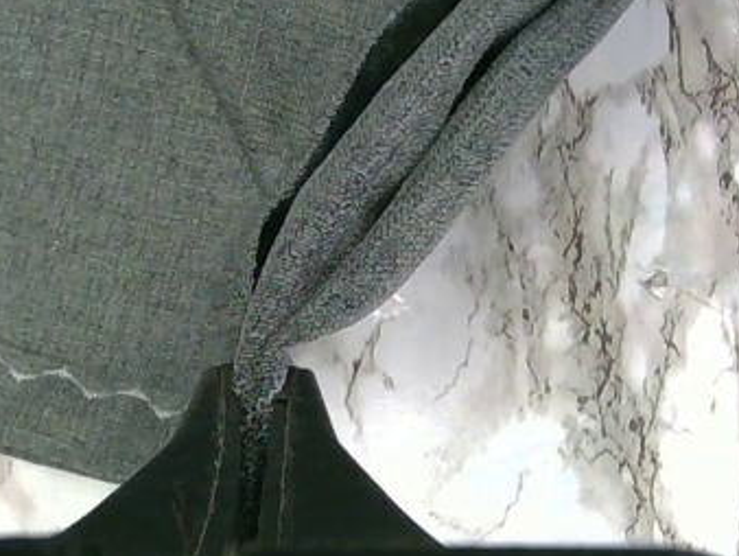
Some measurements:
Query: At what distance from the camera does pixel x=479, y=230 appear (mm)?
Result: Around 242 millimeters.
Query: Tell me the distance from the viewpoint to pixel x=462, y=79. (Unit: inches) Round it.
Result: Around 6 inches.
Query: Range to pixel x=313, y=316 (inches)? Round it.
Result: Around 5 inches.
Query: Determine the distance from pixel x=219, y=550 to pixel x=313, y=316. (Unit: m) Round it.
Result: Around 0.06 meters.
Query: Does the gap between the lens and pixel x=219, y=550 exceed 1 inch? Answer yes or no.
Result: Yes.
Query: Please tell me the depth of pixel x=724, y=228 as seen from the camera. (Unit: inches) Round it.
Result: Around 10 inches.
